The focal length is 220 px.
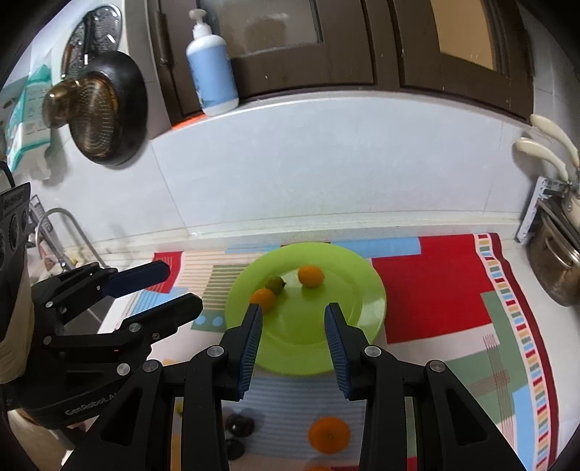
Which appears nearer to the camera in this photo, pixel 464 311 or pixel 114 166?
pixel 464 311

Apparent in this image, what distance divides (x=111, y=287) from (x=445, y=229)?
454 millimetres

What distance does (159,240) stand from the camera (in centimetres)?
42.0

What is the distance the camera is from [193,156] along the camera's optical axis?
30.3cm

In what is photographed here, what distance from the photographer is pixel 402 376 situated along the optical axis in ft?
0.217

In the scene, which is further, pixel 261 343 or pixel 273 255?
pixel 273 255

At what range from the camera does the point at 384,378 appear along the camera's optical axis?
6.2 cm

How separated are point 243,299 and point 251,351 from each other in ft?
0.752

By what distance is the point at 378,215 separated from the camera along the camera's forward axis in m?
0.347

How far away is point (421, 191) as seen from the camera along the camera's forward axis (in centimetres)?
30.9

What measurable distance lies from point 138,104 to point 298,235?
0.344 meters

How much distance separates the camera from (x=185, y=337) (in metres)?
0.284

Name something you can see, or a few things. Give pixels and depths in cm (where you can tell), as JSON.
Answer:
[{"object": "faucet", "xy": [78, 225]}, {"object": "lime-green plate", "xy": [300, 347], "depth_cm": 25.2}, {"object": "patterned mat", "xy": [435, 289], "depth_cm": 28.0}, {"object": "orange", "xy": [329, 434], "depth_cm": 14.8}]

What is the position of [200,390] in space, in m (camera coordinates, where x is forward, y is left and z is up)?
(0.056, 0.030, -0.045)

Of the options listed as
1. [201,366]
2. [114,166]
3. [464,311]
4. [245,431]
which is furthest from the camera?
[114,166]

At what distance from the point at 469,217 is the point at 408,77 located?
0.269 m

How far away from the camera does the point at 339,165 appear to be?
300 millimetres

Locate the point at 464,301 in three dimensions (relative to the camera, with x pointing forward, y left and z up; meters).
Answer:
(0.253, -0.254, -0.077)
